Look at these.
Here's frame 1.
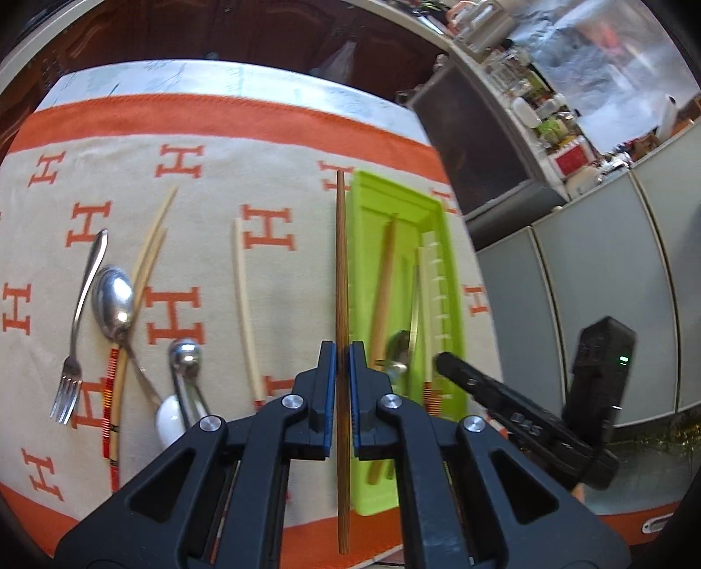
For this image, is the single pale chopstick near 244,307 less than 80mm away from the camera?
No.
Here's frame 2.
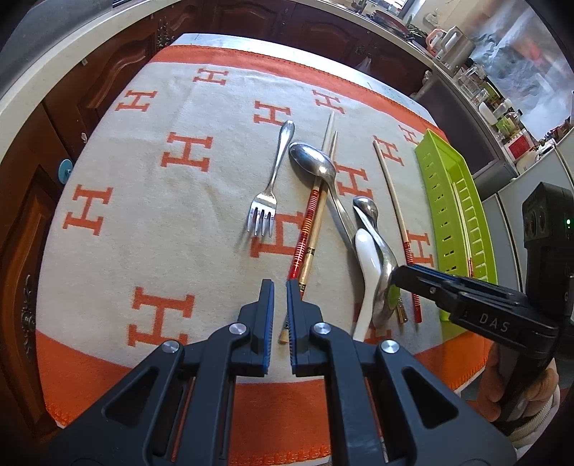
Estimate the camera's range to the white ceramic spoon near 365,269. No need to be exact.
170mm.
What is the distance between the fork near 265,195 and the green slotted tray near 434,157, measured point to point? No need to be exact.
267mm.
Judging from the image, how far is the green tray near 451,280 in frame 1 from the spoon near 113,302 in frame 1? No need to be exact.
305mm.
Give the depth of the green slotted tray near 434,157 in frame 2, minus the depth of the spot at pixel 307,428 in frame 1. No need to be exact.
192mm.
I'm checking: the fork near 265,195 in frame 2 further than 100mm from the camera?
Yes.
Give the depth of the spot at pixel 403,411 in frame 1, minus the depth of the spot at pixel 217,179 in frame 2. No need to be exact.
-110mm.
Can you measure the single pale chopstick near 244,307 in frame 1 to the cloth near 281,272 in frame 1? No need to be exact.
45mm.
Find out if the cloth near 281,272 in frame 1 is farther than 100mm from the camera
Yes.
